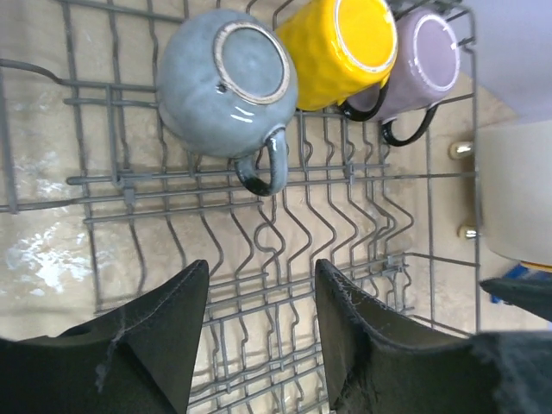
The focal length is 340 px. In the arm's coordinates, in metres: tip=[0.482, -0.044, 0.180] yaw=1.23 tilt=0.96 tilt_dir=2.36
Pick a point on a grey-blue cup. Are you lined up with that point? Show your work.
Grey-blue cup: at (227, 77)
Where the gripper would land, going straight down: (170, 239)
Gap right in the picture ≈ 0.009 m
Gap up in the picture ≈ 0.106 m
Picture right, in the arm's axes = (cos(yaw), sin(yaw)) = (cos(1.23), sin(1.23)) = (0.334, 0.942)
Picture up, in the arm's axes = (-sin(yaw), cos(yaw)) = (-0.942, 0.334)
Move = gap right × picture right + gap up × picture up = 0.009 × (0.334, 0.942) + 0.106 × (-0.942, 0.334) = (-0.097, 0.044) m
New position = tip + move = (0.482, -0.044) + (-0.097, 0.044) = (0.385, 0.000) m
Distance to move = √((-0.097)² + 0.044²) = 0.107 m
Lined up (within 0.02 m)? 0.107 ≥ 0.02, so no
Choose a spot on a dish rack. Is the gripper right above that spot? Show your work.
Dish rack: at (341, 211)
Where the gripper would land, going straight down: (170, 239)
Gap right in the picture ≈ 0.192 m
Gap up in the picture ≈ 0.025 m
Picture right, in the arm's axes = (cos(yaw), sin(yaw)) = (cos(1.23), sin(1.23)) = (0.334, 0.942)
Picture up, in the arm's axes = (-sin(yaw), cos(yaw)) = (-0.942, 0.334)
Move = gap right × picture right + gap up × picture up = 0.192 × (0.334, 0.942) + 0.025 × (-0.942, 0.334) = (0.041, 0.189) m
New position = tip + move = (0.482, -0.044) + (0.041, 0.189) = (0.523, 0.145) m
Distance to move = √(0.041² + 0.189²) = 0.193 m
Lined up (within 0.02 m)? 0.193 ≥ 0.02, so no
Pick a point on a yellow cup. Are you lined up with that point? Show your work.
Yellow cup: at (340, 42)
Where the gripper would land, going straight down: (170, 239)
Gap right in the picture ≈ 0.101 m
Gap up in the picture ≈ 0.152 m
Picture right, in the arm's axes = (cos(yaw), sin(yaw)) = (cos(1.23), sin(1.23)) = (0.334, 0.942)
Picture up, in the arm's axes = (-sin(yaw), cos(yaw)) = (-0.942, 0.334)
Move = gap right × picture right + gap up × picture up = 0.101 × (0.334, 0.942) + 0.152 × (-0.942, 0.334) = (-0.109, 0.146) m
New position = tip + move = (0.482, -0.044) + (-0.109, 0.146) = (0.373, 0.102) m
Distance to move = √((-0.109)² + 0.146²) = 0.182 m
Lined up (within 0.02 m)? 0.182 ≥ 0.02, so no
